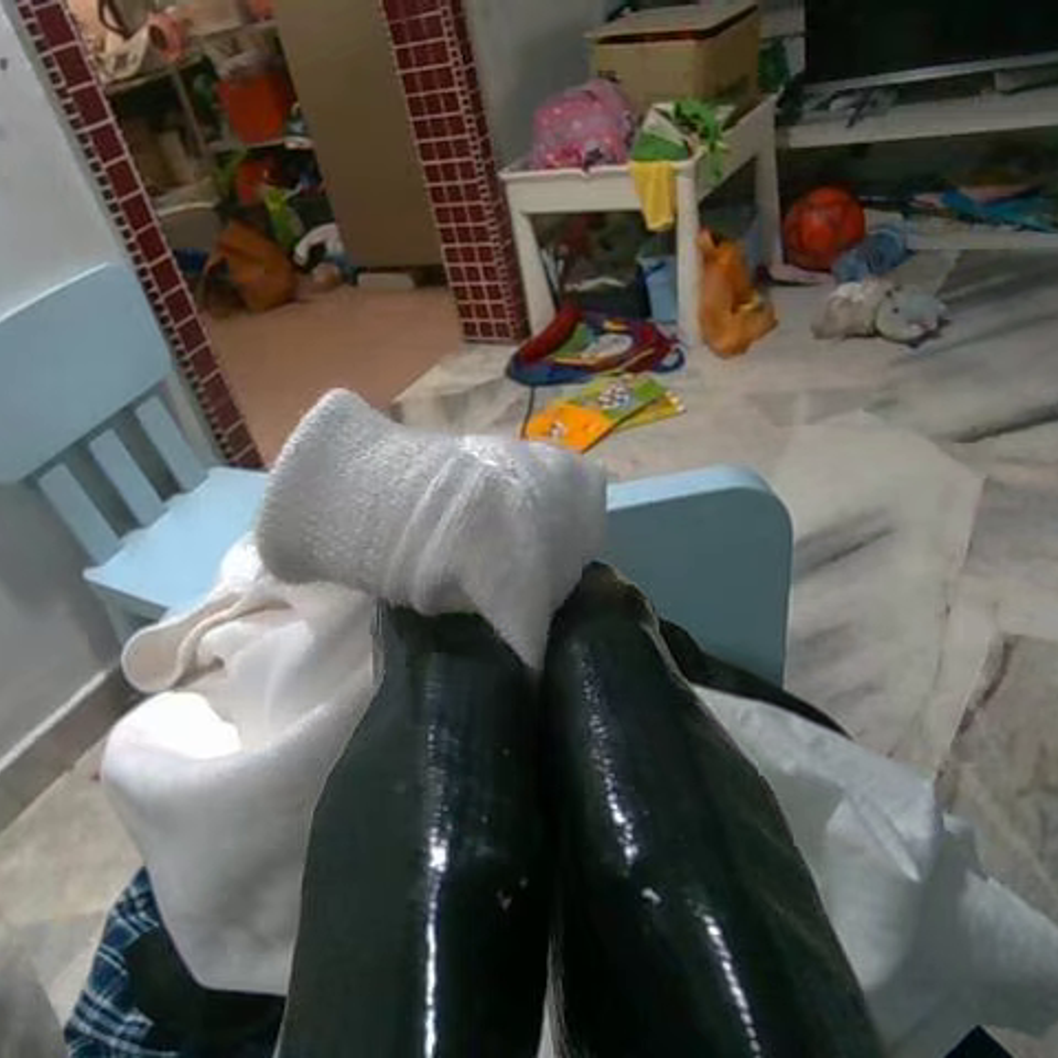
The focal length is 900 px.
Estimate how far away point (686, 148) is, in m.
1.691
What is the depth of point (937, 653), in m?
1.112
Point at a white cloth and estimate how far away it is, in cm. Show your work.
Location: (437, 523)
Endpoints: (403, 601), (462, 437)
Size in the image = √((462 - 403)² + (601 - 437)²) = 174 px
Physical size ≈ 1.6 cm
Distance from the camera = focal length × physical size / size in the image = 900 × 1.6 / 174 = 8.3 cm
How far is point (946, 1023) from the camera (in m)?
0.273
